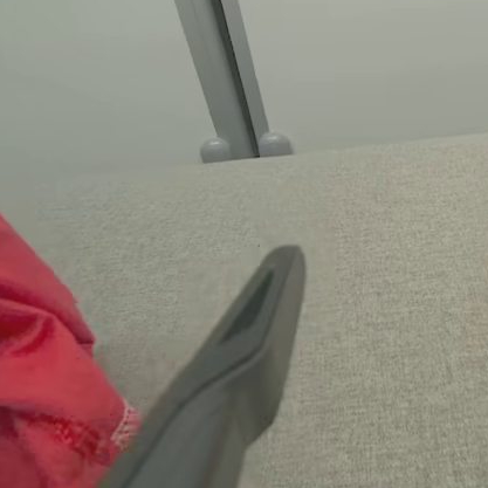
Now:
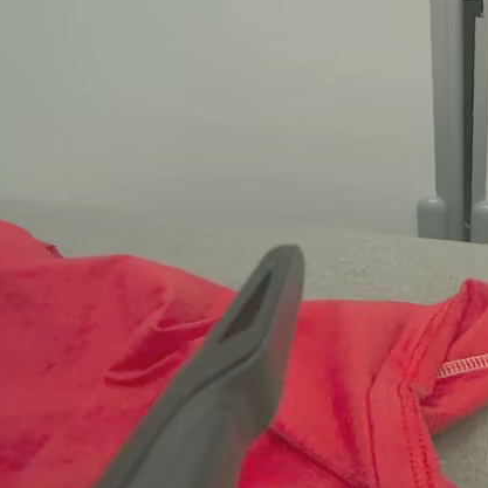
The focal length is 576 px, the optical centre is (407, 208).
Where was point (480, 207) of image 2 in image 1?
[266, 139]
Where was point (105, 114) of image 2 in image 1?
out of view
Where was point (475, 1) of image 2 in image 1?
out of view
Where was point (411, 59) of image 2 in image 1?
out of view
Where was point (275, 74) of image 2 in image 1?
out of view
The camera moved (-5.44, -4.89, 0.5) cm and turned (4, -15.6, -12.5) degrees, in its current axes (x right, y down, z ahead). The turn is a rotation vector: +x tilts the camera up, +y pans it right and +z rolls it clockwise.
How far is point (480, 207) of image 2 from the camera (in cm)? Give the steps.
Match in image 1: (266, 139)
Lens distortion: small
With the camera's turn undone = (266, 139) rotated by (-4, 15.6, 12.5) degrees = (438, 170)
Parallax in x = 438 - 480 = -42 px
Pixels from centre = 438 - 407 = 31 px
Depth = (focal length * move right - pixels from centre * move ahead) / parallax = (576 * (-5.44) - 31 * 0.5) / (-42) = (-3133.44 - 15.5) / (-42) = -3148.94 / (-42) = 75.0 cm
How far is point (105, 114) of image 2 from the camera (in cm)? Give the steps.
Match in image 1: out of view, so can't triangulate
Estimated depth ~ 84.3 cm
